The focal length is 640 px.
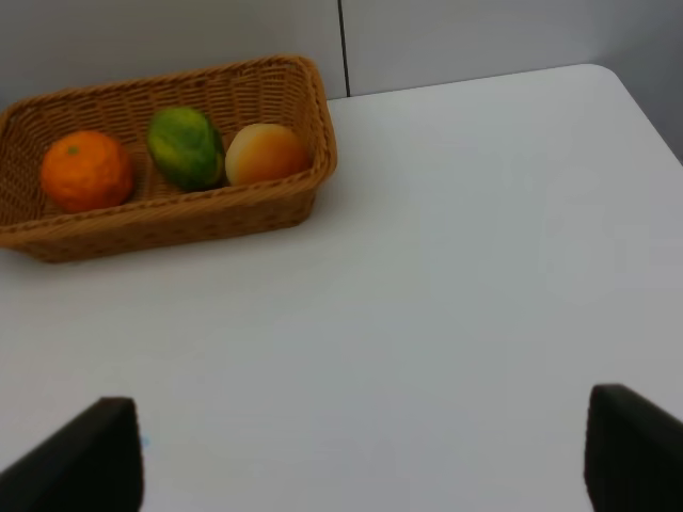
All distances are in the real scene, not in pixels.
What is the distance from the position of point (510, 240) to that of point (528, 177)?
0.082 meters

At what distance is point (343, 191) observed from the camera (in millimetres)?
588

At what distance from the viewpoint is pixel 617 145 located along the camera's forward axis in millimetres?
590

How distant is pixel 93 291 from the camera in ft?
1.756

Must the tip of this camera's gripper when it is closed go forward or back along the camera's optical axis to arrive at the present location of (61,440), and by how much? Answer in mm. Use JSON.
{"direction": "back", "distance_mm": 20}

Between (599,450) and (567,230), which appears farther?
(567,230)

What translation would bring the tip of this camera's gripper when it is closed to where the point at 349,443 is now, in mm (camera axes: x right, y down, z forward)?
(1, 87, 295)

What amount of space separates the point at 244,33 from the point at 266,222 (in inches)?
7.95

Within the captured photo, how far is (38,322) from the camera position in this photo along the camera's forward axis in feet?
1.700

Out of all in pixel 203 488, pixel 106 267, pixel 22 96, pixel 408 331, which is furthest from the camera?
pixel 22 96

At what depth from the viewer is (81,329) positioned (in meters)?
0.508

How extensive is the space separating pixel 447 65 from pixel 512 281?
283 millimetres

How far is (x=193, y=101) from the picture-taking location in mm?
630

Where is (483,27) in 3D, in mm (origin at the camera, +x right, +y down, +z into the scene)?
(142, -231, 643)

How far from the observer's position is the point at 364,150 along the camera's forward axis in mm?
628

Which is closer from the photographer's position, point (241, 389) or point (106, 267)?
point (241, 389)

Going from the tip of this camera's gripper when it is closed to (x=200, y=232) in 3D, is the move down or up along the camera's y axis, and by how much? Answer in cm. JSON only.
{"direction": "up", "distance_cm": 5.5}

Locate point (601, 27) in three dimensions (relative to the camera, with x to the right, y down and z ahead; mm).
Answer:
(263, -235, 654)

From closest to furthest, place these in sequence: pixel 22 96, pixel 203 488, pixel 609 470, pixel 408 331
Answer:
pixel 609 470, pixel 203 488, pixel 408 331, pixel 22 96

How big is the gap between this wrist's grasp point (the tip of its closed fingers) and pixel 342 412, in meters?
0.319

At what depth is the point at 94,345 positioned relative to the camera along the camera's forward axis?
495 millimetres

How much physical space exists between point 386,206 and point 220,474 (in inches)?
10.57

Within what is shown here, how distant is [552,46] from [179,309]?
45.9cm

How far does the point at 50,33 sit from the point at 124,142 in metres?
0.115

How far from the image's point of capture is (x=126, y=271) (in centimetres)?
54.7

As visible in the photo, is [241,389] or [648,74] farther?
[648,74]

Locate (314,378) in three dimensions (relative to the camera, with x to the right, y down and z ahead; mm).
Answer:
(-18, 83, 452)
